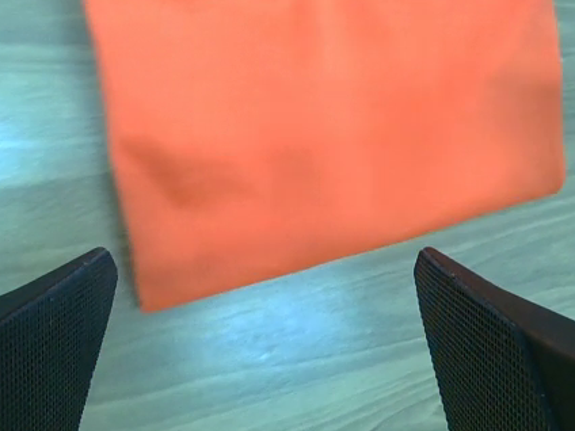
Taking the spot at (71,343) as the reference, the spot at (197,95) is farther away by 3.6 inches.
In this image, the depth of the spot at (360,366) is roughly 10.7 inches.
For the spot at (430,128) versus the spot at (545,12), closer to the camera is the spot at (430,128).
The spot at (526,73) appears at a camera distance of 10.9 inches.
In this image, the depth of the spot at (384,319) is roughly 10.8 inches.
